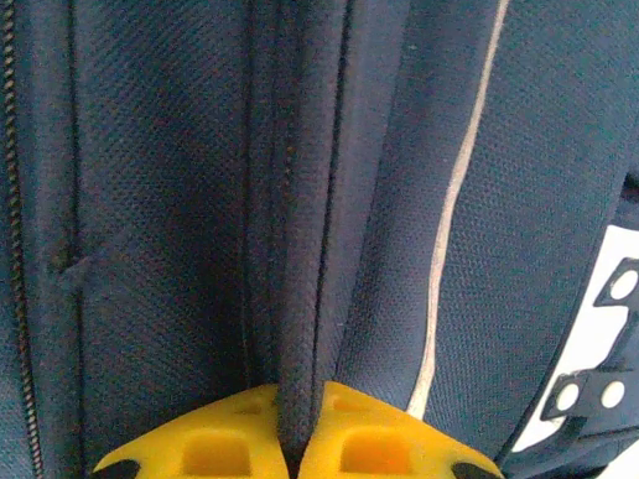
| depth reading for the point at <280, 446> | 7 cm |
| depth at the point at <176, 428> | 7 cm |
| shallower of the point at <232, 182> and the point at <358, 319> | the point at <232, 182> |
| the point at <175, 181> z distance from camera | 8 cm |
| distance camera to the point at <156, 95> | 7 cm |
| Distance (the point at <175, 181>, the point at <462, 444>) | 6 cm |
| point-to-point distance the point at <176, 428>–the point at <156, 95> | 5 cm |
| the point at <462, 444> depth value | 7 cm |
